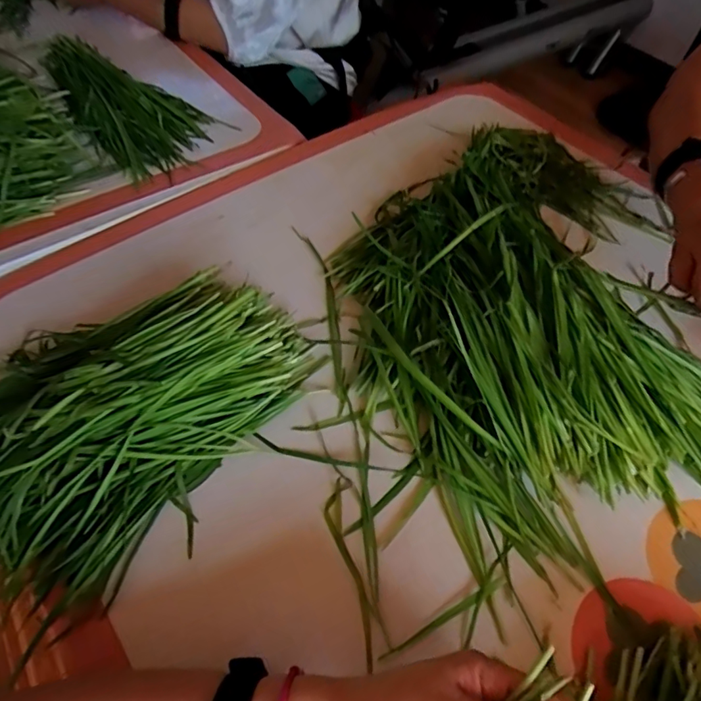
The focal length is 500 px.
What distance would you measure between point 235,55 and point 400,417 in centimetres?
70.7

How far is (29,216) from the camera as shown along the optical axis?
576mm

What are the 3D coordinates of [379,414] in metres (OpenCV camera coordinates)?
(0.025, 0.057, 0.440)

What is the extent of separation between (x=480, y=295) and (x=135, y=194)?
0.43 meters

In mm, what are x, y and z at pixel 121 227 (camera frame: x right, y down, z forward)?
(-268, -144, 583)

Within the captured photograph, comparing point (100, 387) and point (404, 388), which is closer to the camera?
point (100, 387)

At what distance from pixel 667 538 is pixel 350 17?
3.217 feet

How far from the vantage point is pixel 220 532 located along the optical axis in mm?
384

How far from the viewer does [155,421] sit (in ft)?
1.27

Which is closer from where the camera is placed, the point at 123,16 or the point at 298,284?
the point at 298,284

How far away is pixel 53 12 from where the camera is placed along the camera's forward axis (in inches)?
36.81

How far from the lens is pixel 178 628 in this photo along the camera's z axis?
345 millimetres

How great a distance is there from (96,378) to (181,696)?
0.22 metres

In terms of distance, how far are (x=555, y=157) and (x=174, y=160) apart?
19.46 inches

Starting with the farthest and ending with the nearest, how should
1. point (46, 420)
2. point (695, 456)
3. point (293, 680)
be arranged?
point (695, 456), point (46, 420), point (293, 680)

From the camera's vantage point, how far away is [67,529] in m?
0.37

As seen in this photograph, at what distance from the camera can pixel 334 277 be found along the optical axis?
53.0 centimetres

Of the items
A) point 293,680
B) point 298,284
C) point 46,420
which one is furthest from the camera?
point 298,284

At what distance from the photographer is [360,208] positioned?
0.61 metres

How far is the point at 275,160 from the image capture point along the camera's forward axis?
26.23 inches

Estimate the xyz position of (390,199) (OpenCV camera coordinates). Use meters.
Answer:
(0.049, -0.184, 0.605)

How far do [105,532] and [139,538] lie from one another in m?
0.03

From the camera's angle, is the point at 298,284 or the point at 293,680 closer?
the point at 293,680
